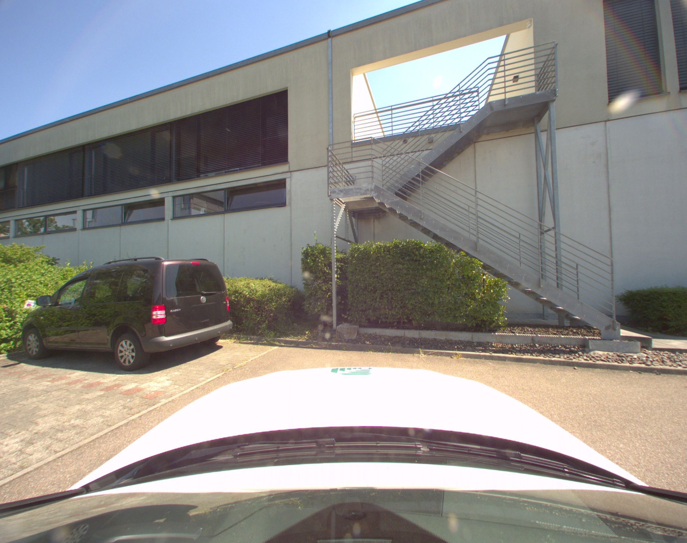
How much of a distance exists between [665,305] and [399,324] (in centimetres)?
505

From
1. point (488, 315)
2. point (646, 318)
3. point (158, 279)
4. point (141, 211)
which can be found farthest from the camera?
point (141, 211)

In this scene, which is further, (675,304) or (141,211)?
(141,211)

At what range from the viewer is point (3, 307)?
558 centimetres

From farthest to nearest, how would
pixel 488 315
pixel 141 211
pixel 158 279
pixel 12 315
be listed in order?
pixel 141 211 → pixel 12 315 → pixel 488 315 → pixel 158 279

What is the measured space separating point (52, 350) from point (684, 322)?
12277 mm

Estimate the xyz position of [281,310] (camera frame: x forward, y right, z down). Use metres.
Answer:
(6.27, -1.63, 0.97)

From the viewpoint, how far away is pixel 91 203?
1205 cm

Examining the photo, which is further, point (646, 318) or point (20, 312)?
point (20, 312)

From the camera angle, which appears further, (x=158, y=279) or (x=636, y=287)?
(x=636, y=287)

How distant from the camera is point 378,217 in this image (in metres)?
7.82

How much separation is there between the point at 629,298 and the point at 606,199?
2.38 meters

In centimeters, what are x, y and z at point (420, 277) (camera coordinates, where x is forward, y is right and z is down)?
(535, 150, 16)

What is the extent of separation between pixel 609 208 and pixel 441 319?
515cm

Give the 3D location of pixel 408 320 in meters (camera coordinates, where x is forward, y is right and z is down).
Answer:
(5.95, 1.39, 1.15)

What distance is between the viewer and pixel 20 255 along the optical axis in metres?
10.0

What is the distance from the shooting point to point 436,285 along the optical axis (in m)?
5.14

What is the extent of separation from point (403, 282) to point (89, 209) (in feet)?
50.3

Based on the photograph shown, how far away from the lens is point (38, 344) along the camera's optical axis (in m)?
5.10

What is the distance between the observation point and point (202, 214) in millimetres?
10053

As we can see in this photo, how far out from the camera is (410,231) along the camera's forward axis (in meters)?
7.63

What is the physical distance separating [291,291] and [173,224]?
7.11 m

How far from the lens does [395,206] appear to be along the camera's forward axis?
18.1ft
